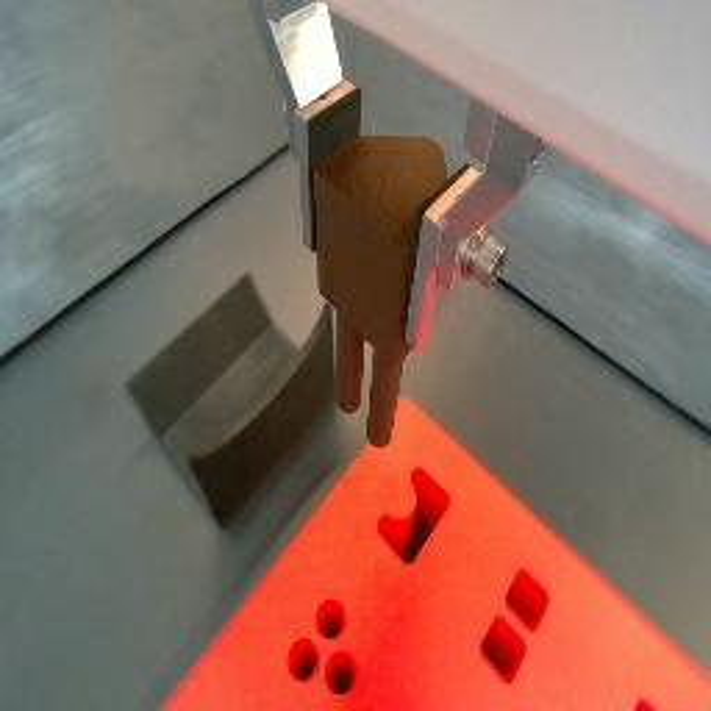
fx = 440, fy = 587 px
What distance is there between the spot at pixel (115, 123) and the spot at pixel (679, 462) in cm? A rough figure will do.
It comes to 53 centimetres.
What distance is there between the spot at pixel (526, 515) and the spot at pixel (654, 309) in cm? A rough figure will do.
It comes to 19 centimetres.
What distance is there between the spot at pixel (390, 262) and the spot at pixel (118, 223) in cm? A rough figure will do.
It comes to 39 centimetres.
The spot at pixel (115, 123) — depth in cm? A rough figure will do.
That's 42 centimetres.
